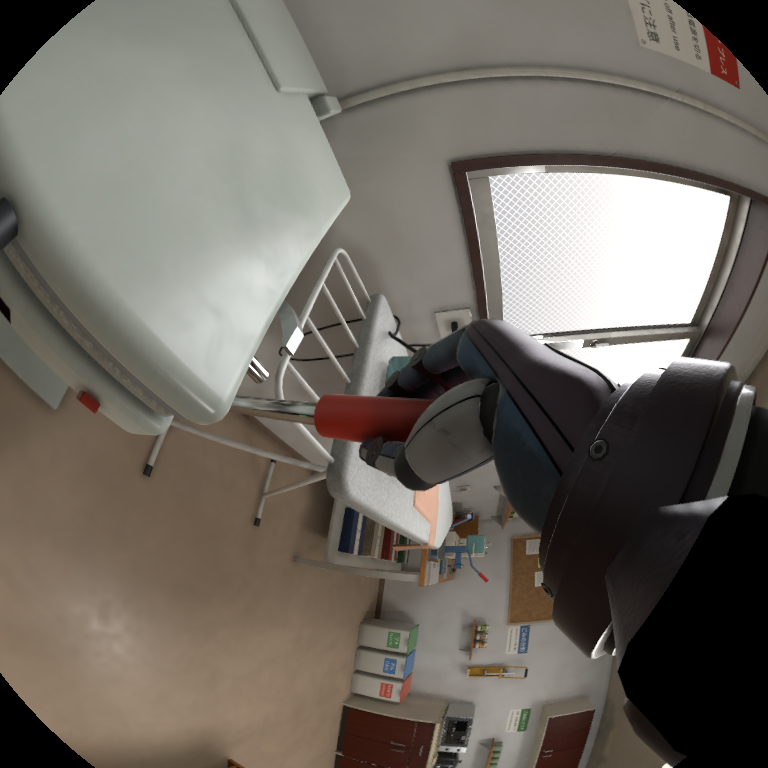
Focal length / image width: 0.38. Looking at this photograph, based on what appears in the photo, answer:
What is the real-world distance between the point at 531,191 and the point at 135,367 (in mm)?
749

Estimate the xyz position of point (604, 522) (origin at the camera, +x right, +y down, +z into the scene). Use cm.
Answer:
(3.0, 1.9, 2.8)

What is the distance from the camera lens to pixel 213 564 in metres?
0.899

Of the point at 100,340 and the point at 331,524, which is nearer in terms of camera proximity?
the point at 100,340

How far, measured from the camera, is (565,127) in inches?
10.74

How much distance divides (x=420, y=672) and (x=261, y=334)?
3.226 m

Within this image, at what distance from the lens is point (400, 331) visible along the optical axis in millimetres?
721

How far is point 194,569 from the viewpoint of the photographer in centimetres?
80.4

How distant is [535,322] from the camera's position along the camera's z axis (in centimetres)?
81.7

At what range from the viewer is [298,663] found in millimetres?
1144

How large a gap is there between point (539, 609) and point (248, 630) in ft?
7.969

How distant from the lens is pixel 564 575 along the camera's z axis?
3.2 cm

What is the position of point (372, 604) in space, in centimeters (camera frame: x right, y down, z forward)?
(-11.2, 215.4, 225.9)

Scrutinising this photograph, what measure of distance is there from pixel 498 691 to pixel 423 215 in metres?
3.408

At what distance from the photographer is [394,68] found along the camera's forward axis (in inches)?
9.86

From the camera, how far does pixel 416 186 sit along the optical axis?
1.393ft

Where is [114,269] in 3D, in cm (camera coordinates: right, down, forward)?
(-10.8, -4.6, 7.3)

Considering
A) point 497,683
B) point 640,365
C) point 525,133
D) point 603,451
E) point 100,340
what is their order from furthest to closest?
1. point 497,683
2. point 640,365
3. point 525,133
4. point 100,340
5. point 603,451

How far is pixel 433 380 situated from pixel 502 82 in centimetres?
49.3

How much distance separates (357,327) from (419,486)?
661mm

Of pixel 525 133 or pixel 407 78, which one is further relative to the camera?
pixel 525 133

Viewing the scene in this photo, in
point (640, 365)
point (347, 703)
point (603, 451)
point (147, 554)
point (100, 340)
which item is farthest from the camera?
point (347, 703)

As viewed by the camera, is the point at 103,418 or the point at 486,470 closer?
the point at 103,418
